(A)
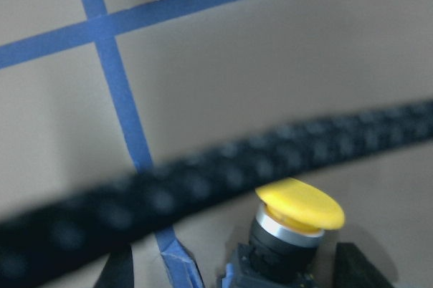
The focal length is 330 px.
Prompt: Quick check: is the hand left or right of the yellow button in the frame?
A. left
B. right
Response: A.

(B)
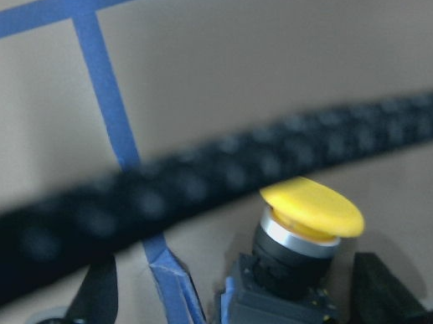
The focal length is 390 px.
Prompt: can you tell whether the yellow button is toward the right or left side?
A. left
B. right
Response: B.

